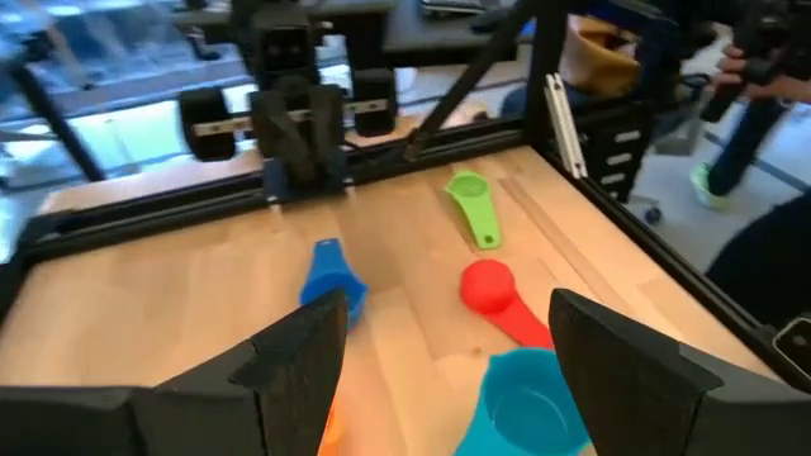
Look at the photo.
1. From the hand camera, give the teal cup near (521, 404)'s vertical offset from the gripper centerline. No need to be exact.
down 21cm
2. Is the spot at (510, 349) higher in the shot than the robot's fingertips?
no
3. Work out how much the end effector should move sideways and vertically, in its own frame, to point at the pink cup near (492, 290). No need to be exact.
right 8cm, then down 15cm
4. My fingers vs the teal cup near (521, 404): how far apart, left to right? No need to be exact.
right 9cm
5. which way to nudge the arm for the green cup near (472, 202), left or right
right
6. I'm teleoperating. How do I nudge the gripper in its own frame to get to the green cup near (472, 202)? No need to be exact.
right 7cm, then down 9cm, then forward 42cm
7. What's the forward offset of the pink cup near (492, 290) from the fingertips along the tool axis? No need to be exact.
28cm
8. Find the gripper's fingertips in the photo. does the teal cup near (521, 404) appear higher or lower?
lower
